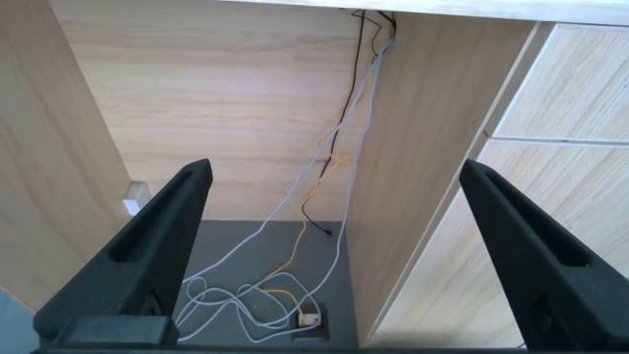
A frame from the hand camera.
The point at (569, 293) is how far from the camera in inches?
Answer:
about 3.0 inches
From this vantage point, how far off is the point at (482, 47) in inches?
Answer:
about 15.6 inches
What's the distance to the point at (43, 276) from the camera position in inches?
Answer:
about 27.5 inches
What's the camera depth reading for the point at (496, 130) in inches?
Answer:
about 14.5 inches
What's the depth to the point at (430, 235) in inches?
Answer:
about 20.4 inches
